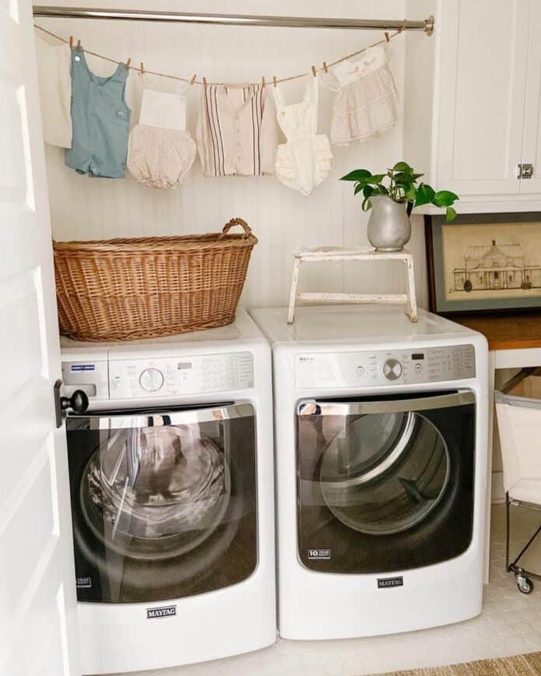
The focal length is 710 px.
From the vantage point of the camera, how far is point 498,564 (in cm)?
246

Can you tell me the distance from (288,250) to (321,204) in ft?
0.67

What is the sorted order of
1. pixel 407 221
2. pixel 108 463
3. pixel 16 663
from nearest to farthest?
pixel 16 663
pixel 108 463
pixel 407 221

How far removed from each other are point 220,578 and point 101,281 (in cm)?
86

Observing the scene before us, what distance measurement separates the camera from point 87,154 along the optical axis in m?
2.21

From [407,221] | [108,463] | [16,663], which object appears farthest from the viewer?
[407,221]

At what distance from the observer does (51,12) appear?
2044mm

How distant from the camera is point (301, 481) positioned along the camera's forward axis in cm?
194

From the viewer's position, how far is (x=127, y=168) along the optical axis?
2.28 metres

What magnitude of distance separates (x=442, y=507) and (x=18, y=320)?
1.35 m

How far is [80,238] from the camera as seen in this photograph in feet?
8.05

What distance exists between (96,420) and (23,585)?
625 millimetres

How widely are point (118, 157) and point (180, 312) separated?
23.9 inches

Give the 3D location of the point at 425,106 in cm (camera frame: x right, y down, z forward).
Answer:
(51, -77, 238)

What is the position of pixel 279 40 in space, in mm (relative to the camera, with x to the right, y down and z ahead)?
(31, -1025, 2473)

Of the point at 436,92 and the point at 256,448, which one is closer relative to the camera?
the point at 256,448

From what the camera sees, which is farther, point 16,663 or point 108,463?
point 108,463

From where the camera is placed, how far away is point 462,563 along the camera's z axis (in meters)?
2.08

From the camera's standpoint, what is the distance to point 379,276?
2.70 m

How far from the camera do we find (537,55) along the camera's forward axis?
2333mm

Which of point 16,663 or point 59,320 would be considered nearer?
point 16,663

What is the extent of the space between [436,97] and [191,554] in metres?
1.60

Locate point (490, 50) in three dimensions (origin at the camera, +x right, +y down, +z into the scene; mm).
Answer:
(706, -924, 2307)
